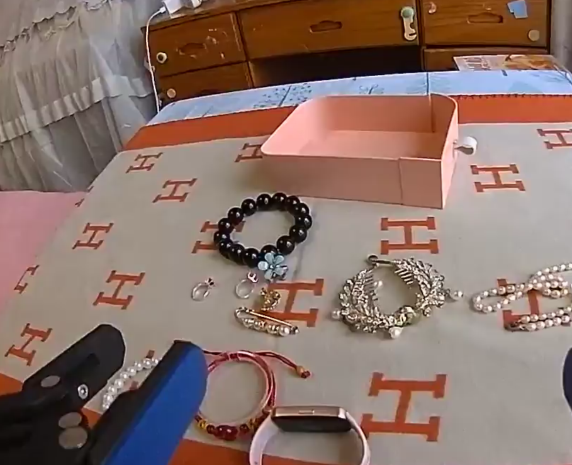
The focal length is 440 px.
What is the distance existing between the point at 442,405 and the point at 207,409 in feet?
0.489

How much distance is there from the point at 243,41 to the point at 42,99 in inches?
32.54

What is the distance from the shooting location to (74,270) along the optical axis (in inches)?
16.78

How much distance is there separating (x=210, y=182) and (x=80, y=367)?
0.363m

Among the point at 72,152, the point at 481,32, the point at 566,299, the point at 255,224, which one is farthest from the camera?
the point at 72,152

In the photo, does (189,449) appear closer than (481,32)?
Yes

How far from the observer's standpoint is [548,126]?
1.334ft

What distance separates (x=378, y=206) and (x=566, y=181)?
0.586 feet

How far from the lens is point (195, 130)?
604mm

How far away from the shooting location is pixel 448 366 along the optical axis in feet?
0.795

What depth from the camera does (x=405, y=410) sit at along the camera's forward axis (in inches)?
9.05

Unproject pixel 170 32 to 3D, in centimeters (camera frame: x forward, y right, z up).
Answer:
(118.2, -37.4, 58.5)

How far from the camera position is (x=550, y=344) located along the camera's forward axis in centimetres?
22.8

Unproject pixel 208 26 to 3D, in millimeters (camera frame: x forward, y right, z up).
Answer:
(1142, -247, 581)

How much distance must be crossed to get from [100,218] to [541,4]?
3.416 feet

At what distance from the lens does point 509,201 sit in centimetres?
33.6

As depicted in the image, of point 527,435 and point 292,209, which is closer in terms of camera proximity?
point 527,435

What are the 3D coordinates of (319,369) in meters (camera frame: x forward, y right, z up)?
(0.269, 0.019, -0.088)

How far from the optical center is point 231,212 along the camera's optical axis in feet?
1.330

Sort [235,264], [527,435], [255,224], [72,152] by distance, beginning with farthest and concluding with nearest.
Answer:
[72,152]
[255,224]
[235,264]
[527,435]

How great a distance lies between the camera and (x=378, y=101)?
449 millimetres

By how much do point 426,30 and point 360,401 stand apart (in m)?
0.999
